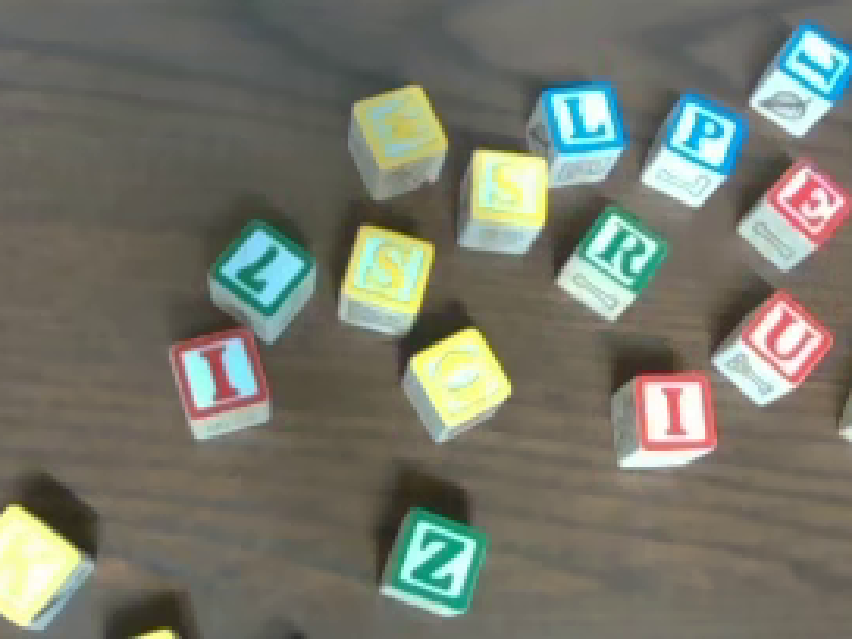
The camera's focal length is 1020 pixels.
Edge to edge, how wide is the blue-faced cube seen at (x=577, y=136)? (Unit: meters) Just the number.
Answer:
0.040
